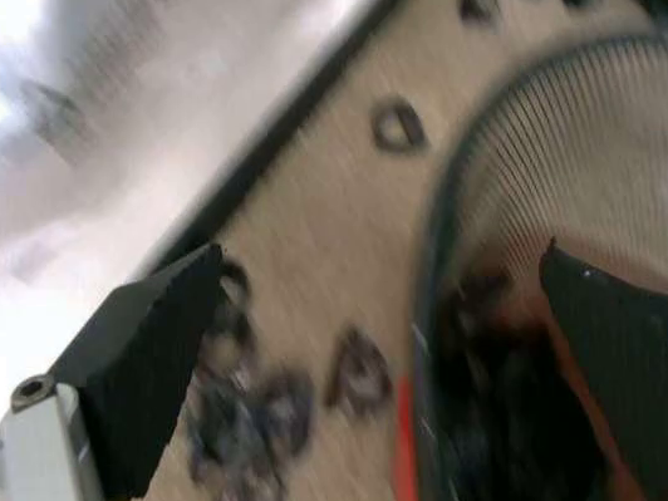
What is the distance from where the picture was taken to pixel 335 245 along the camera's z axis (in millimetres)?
453

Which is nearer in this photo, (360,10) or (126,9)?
(126,9)

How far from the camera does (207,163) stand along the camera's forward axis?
36.4 centimetres

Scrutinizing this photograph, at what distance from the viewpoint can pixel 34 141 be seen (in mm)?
179

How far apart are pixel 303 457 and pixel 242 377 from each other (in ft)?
0.268

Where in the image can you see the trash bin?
(536, 305)

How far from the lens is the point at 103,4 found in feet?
0.575

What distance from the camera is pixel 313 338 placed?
0.413 meters

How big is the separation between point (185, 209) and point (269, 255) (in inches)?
4.21

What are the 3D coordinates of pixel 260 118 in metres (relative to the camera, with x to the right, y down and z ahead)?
(-0.072, -0.097, 0.402)

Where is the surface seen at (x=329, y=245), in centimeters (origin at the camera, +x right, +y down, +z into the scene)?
(-0.5, -0.4, 45.2)

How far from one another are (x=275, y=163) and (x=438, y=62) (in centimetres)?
25.5

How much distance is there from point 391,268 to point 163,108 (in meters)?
0.278

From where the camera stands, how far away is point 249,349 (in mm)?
405

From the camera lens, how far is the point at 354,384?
0.396 m

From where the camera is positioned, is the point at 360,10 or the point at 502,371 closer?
the point at 502,371

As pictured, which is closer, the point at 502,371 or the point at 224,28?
the point at 224,28

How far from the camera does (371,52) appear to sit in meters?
0.543
